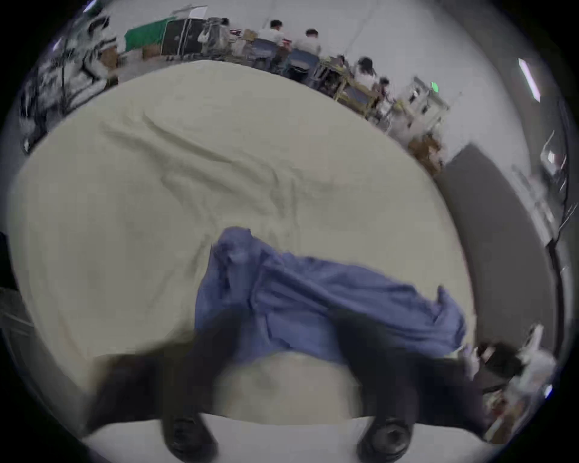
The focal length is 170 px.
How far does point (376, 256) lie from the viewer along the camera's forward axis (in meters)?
0.278

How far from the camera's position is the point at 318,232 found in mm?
254

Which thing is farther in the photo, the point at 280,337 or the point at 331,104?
the point at 331,104

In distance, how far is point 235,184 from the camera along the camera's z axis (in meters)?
0.241

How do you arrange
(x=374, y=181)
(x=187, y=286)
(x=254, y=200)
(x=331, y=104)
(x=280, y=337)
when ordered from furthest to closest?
1. (x=331, y=104)
2. (x=374, y=181)
3. (x=254, y=200)
4. (x=187, y=286)
5. (x=280, y=337)

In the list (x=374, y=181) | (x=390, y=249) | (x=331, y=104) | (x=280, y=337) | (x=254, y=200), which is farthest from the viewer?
(x=331, y=104)

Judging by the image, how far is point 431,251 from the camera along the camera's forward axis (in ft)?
1.217

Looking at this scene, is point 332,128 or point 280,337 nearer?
point 280,337

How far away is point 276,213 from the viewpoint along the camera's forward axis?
24.2cm

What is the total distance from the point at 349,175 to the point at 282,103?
13.92 inches

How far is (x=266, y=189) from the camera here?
0.257 m

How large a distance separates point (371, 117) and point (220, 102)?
3.567 metres

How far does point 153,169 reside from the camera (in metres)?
0.199

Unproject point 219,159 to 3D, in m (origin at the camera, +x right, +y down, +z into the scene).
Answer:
(-0.116, -0.121, 0.254)

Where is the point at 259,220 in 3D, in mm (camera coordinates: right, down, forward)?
(-40, -15, 227)

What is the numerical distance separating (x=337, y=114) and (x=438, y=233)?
1.995 ft

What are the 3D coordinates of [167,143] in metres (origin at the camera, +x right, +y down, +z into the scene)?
(-0.222, -0.163, 0.232)

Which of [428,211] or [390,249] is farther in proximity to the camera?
[428,211]

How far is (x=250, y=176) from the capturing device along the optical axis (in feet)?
0.848

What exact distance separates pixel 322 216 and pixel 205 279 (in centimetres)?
19.5

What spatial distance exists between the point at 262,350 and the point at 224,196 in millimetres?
193

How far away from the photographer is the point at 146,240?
15.7 centimetres

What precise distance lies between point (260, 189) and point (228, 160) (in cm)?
8.1
